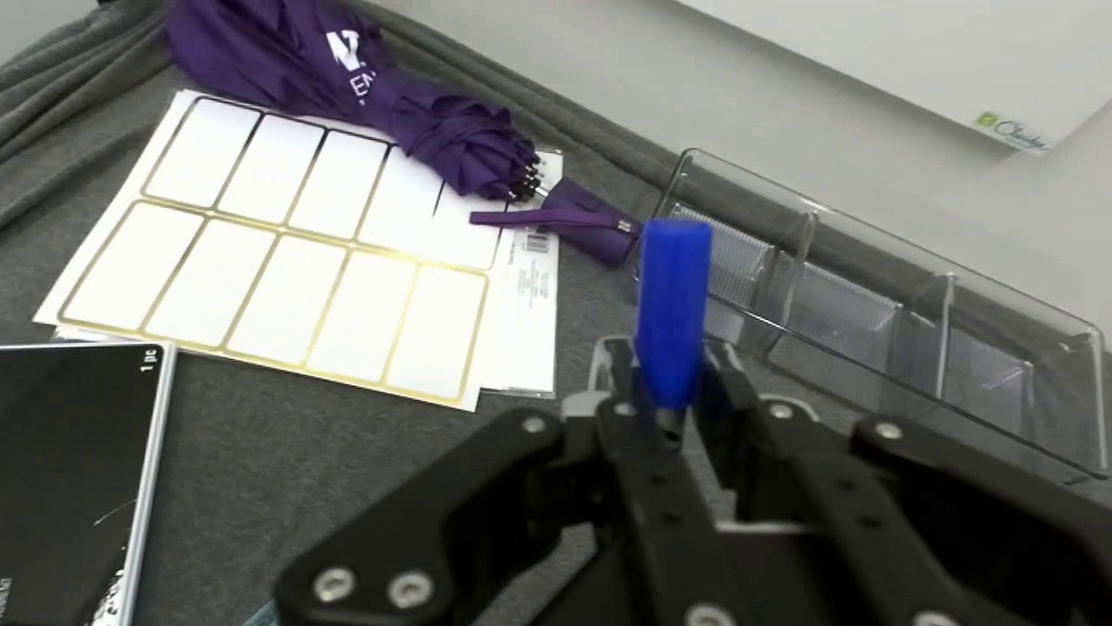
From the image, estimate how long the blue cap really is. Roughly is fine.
about 5 cm
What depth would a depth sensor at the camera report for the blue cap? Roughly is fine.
about 16 cm
